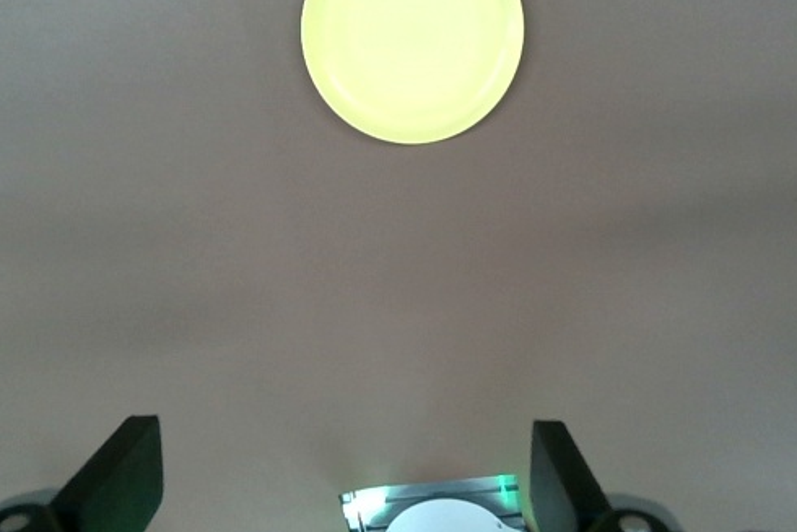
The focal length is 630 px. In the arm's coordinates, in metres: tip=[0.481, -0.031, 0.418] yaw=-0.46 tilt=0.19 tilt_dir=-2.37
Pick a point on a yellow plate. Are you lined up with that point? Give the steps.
Yellow plate: at (413, 17)
Going straight down, the gripper lands at: (406, 139)
Error right in the picture ≈ 0.007 m
Error up in the picture ≈ 0.104 m
Picture right, in the arm's axes = (cos(yaw), sin(yaw)) = (cos(-0.46), sin(-0.46)) = (0.896, -0.444)
Picture up, in the arm's axes = (-sin(yaw), cos(yaw)) = (0.444, 0.896)
Move = error right * picture right + error up * picture up = 0.007 * (0.896, -0.444) + 0.104 * (0.444, 0.896) = (0.052, 0.090) m
Goal = tip + move = (0.481, -0.031) + (0.052, 0.090) = (0.533, 0.059) m
Length of the move = sqrt(0.052^2 + 0.090^2) = 0.104 m
Lined up (within 0.02 m)? 0.104 >= 0.02, so no
